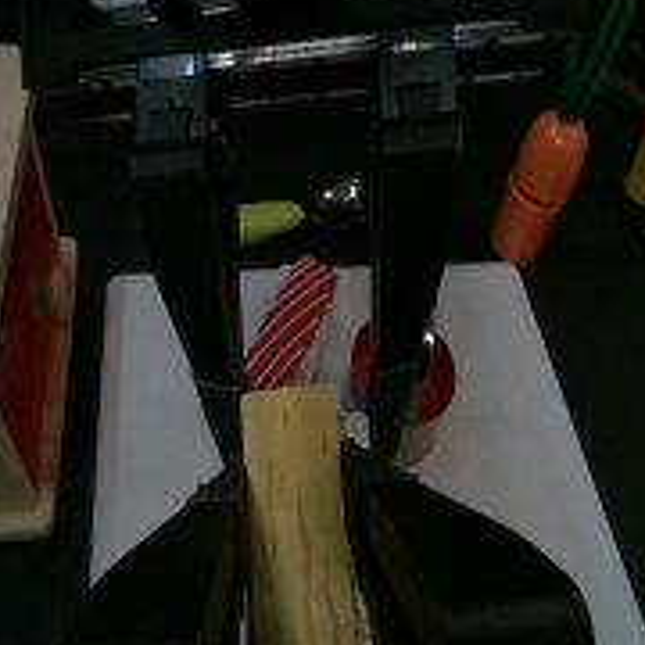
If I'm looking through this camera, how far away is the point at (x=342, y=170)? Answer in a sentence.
It's roughly 44.6 centimetres from the lens.
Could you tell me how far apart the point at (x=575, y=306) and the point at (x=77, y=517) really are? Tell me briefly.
33.9 centimetres
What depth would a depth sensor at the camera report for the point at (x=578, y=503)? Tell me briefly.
Maybe 32.9 centimetres.
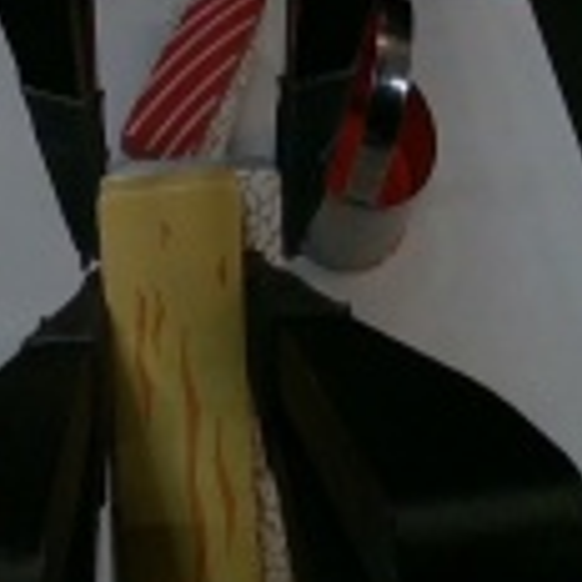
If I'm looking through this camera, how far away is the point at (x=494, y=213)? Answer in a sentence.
It's roughly 34.9 centimetres from the lens.
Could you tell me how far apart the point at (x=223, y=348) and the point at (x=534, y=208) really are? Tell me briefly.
25.2 centimetres
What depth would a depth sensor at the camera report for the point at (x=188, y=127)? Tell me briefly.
Maybe 29.8 centimetres.
